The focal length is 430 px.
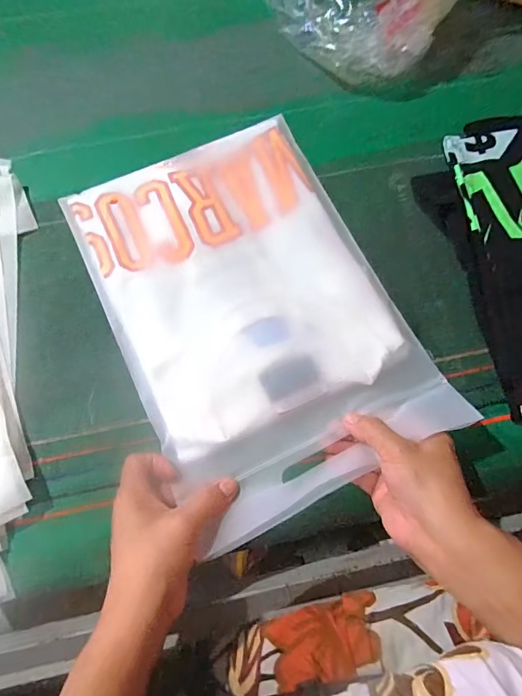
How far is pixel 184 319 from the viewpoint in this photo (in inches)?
15.13

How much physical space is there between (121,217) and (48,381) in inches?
6.64

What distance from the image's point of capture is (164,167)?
438 mm

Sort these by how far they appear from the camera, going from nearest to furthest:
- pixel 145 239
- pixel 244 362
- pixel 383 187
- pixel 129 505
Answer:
pixel 129 505, pixel 244 362, pixel 145 239, pixel 383 187

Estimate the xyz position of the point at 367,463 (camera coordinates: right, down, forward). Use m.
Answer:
(0.080, 0.086, 0.317)

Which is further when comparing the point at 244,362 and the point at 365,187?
the point at 365,187

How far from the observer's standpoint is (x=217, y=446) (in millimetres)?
343

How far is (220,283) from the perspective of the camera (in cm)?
39.3

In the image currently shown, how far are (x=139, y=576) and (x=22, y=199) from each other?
375 millimetres

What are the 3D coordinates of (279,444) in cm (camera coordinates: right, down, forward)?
(1.5, 7.9, 34.8)

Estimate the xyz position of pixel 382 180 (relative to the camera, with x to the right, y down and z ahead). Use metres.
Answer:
(0.130, -0.178, 0.459)

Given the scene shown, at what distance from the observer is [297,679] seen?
0.306 m

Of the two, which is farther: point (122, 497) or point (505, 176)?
point (505, 176)

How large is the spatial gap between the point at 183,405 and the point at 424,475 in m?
0.195

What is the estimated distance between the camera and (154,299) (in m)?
0.394

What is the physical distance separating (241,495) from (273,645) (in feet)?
0.376

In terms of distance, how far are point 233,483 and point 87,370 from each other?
174mm

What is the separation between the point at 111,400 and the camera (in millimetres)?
389

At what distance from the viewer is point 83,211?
422 millimetres

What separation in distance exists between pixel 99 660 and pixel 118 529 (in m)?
0.075

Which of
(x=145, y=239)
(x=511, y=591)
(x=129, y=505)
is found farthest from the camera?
(x=145, y=239)

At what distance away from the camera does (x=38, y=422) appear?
14.96 inches

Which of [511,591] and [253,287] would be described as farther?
[253,287]
